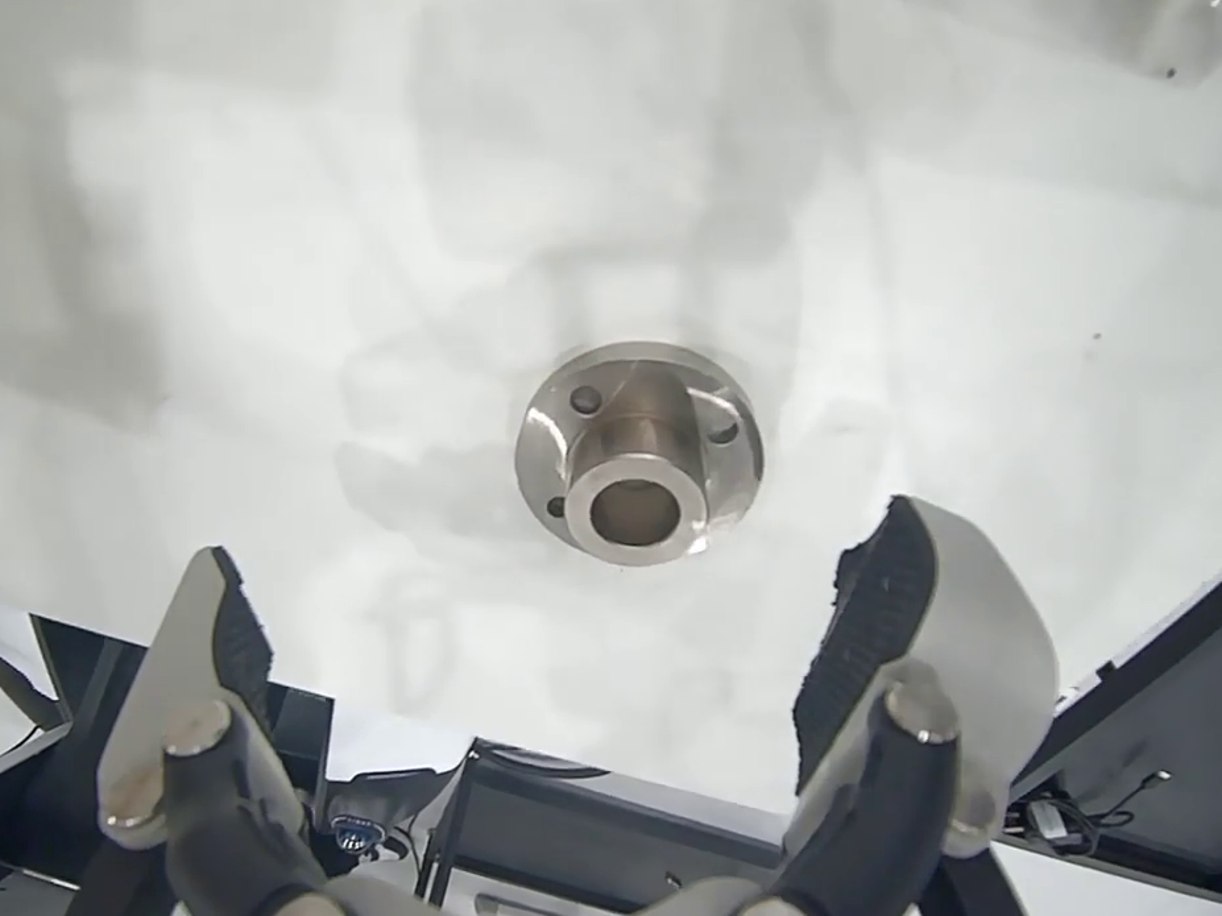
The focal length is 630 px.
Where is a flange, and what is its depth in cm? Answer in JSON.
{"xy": [642, 468], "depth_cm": 12.5}
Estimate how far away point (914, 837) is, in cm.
6.5
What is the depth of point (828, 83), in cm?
9.9
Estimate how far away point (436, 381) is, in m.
0.145
